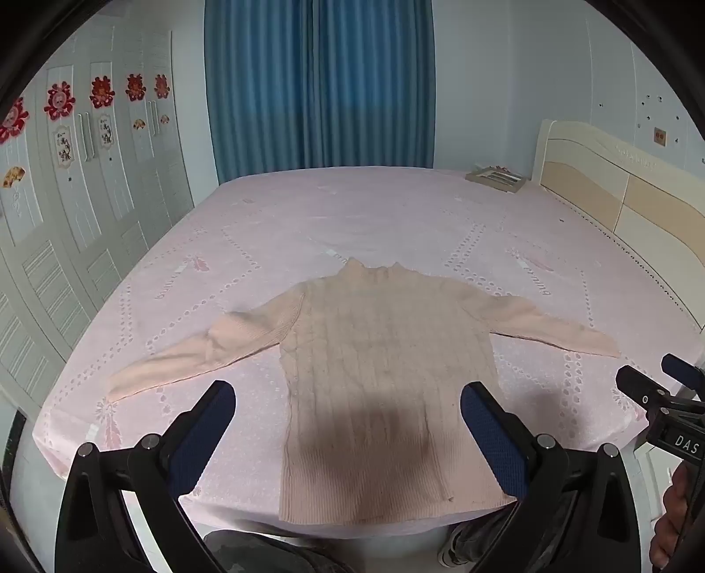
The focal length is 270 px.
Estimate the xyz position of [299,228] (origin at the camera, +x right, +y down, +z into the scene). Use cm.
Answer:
(-15.6, -24.3, 82.4)

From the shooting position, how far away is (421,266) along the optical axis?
64.4cm

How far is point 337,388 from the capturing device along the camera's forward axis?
38.4 centimetres

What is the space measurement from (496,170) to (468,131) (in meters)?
0.508

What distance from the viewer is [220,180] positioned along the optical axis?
1.984 metres

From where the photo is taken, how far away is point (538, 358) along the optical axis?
414 millimetres

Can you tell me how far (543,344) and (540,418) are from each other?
17.8 cm

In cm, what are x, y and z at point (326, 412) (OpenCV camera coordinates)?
(-3.1, 14.8, 35.4)

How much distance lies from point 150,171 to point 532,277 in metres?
2.337

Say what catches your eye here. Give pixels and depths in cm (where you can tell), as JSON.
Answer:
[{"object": "headboard", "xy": [617, 194]}, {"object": "small pale pink cable-knit sweater", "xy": [379, 375]}, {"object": "pink bed", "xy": [353, 221], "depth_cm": 86.2}]

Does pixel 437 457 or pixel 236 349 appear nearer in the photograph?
pixel 437 457

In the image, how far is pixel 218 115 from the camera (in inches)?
63.25

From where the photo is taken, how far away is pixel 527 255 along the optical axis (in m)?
0.708

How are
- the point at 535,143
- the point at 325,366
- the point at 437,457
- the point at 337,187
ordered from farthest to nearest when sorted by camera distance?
the point at 535,143 → the point at 337,187 → the point at 325,366 → the point at 437,457

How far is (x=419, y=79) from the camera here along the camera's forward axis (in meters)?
1.516

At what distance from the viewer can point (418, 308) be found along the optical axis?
51.8cm

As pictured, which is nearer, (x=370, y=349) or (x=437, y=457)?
(x=437, y=457)

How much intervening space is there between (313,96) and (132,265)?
5.806 feet
